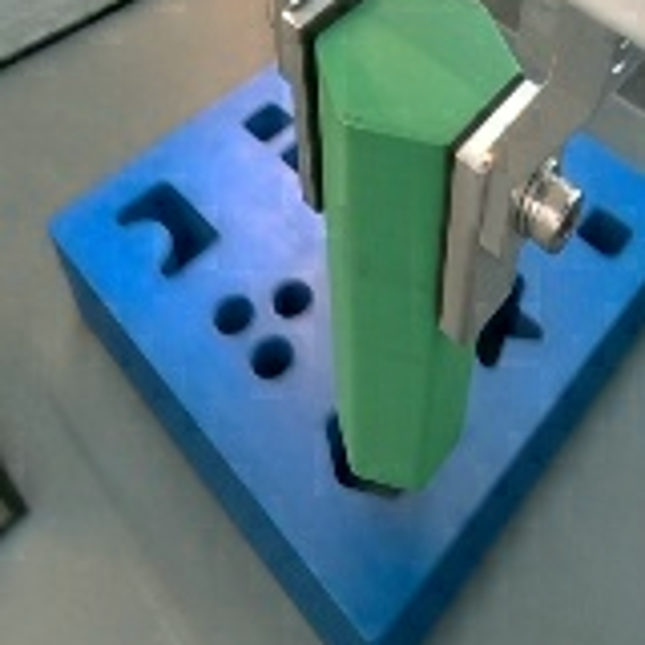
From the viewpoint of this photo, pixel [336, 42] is 132 millimeters away.
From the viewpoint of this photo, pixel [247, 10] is 526 millimeters away.
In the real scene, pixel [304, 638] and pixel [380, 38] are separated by 191 millimeters, point to point.
